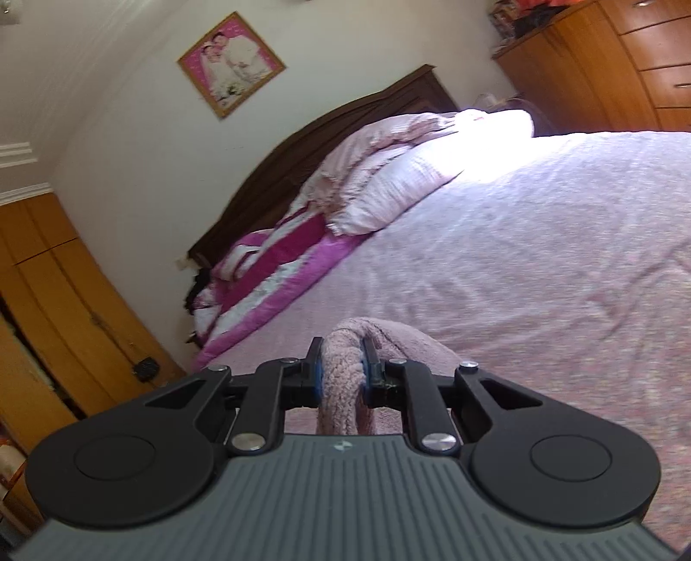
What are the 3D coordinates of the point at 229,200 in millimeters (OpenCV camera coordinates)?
(-821, -493, 2186)

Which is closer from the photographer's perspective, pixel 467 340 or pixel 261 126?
pixel 467 340

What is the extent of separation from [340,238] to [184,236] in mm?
1617

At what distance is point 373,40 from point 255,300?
1.85 m

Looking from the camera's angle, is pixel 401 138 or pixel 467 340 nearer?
pixel 467 340

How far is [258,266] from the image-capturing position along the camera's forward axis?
5.845 feet

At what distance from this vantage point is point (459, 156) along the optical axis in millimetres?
1157

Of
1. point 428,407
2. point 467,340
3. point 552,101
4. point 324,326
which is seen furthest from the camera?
point 552,101

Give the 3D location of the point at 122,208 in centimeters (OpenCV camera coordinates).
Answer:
(-185.3, -50.9, 220.7)

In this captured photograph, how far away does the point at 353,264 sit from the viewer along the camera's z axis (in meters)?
1.10

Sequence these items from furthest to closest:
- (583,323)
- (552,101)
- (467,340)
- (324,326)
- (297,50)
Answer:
(297,50) → (552,101) → (324,326) → (467,340) → (583,323)

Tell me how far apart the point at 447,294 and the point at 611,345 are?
0.31 metres

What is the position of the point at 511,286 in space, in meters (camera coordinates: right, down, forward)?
(0.236, 0.024, 0.412)

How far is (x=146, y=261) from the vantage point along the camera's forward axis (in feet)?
7.71

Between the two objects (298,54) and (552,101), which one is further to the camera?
(298,54)

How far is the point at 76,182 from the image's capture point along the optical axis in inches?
83.59

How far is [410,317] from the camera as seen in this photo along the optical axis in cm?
54.0

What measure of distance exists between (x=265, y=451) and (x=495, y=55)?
99.53 inches

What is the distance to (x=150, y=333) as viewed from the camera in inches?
99.78

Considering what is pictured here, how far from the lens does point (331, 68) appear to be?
187.8 centimetres

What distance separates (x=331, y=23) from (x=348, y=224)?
1.63 m

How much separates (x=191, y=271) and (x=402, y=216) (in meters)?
1.86

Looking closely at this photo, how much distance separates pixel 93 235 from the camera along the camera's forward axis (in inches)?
89.96
